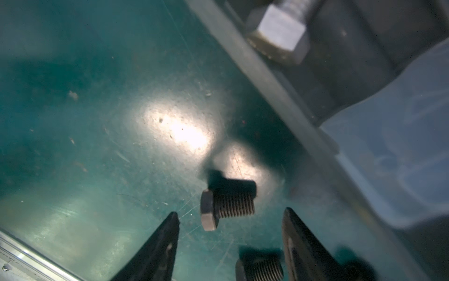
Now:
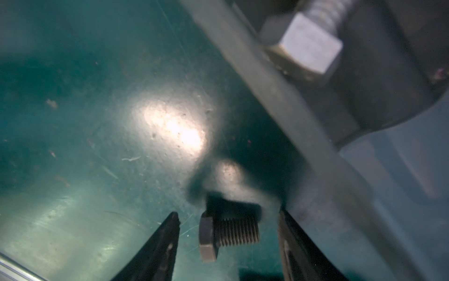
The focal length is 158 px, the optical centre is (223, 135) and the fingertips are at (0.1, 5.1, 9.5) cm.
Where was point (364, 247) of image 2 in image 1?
[350, 219]
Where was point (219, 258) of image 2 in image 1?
[220, 234]
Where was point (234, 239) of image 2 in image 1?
[232, 211]
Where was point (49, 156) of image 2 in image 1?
[69, 143]
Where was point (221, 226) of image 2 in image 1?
[220, 199]
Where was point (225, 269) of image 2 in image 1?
[226, 246]
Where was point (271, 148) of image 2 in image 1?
[263, 127]
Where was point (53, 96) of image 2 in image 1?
[74, 88]
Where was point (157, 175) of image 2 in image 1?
[164, 157]
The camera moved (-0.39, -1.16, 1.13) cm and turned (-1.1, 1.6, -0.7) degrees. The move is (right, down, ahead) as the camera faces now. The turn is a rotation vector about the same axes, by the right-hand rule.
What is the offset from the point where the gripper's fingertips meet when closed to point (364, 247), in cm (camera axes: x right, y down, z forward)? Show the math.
In image 1: (350, 219)
Lens distortion: small
With the camera's turn undone = (350, 219) rotated by (1.1, -1.6, 0.7) degrees = (341, 215)
Parallax in y = 215 - 247 = -32 px
Pixels from centre = 215 - 135 = 80 px
Depth = (focal length * move down - pixels from centre * move ahead) / parallax = (158 * (-1.16) - 80 * 1.13) / (-32) = (-183.28 - 90.4) / (-32) = -273.68 / (-32) = 8.6 cm
Right of the camera ~ 7.8 cm
Down from the camera ~ 5.7 cm
Offset = (right, down, depth) - fingertips = (7.8, 5.7, 8.6) - (0.1, 5.1, 9.5) = (7.7, 0.6, -0.9) cm
Between the fingers? no
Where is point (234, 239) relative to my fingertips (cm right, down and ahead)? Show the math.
In image 1: (232, 211)
Lens distortion: small
With the camera's turn undone = (232, 211) rotated by (1.1, -1.6, 0.7) degrees = (227, 207)
Parallax in y = 207 - 239 = -32 px
Pixels from centre = 207 - 135 = 72 px
Depth = (focal length * move down - pixels from centre * move ahead) / parallax = (158 * (-1.16) - 72 * 1.13) / (-32) = (-183.28 - 81.36) / (-32) = -264.64 / (-32) = 8.3 cm
Right of the camera ~ 0.6 cm
Down from the camera ~ 5.1 cm
Offset = (right, down, depth) - fingertips = (0.6, 5.1, 8.3) - (0.1, 5.1, 9.5) = (0.5, 0.0, -1.2) cm
Between the fingers? yes
